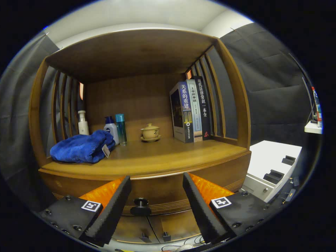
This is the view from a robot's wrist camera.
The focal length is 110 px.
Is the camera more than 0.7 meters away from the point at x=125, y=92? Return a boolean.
false
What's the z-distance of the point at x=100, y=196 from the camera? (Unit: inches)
roughly 2.9 inches
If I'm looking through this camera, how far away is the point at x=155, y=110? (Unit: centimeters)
roughly 56.4 centimeters
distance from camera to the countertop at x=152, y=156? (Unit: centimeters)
roughly 29.0 centimeters
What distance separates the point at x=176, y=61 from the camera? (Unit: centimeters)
roughly 43.0 centimeters
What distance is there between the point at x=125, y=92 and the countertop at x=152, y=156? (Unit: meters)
roughly 0.415 meters
